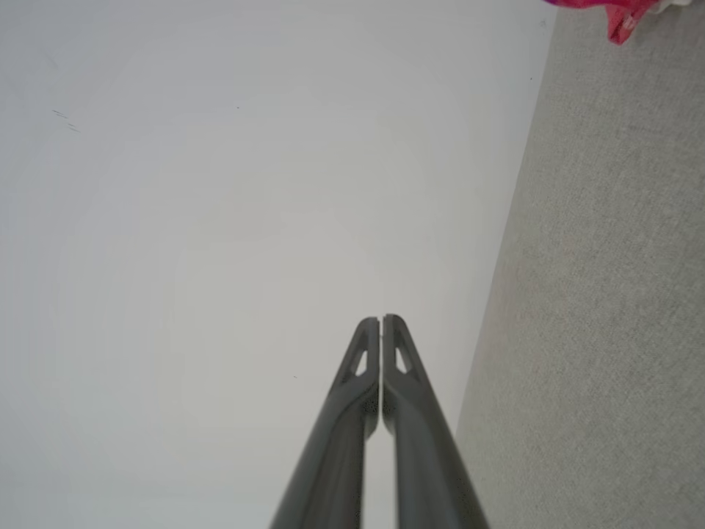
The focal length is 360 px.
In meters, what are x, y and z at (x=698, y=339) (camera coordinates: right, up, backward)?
(0.150, -0.033, -0.145)

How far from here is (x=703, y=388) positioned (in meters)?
0.142

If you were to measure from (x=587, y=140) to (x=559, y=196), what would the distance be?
48mm

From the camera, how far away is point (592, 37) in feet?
0.785

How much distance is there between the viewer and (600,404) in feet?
0.684

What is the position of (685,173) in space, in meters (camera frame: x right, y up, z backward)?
(0.154, 0.042, -0.155)

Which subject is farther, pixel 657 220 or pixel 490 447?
pixel 490 447

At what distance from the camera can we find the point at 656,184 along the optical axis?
17.1cm

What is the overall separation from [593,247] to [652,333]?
6.8 cm

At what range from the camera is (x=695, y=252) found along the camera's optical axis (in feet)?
0.486

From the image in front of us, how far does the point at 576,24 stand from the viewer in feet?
0.873

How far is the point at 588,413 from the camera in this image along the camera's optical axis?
0.716ft

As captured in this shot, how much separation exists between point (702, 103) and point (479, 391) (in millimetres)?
377

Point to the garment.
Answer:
(621, 15)

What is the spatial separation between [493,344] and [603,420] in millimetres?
199

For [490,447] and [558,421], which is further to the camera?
[490,447]

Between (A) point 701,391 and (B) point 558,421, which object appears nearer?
(A) point 701,391

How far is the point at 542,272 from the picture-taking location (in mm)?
291
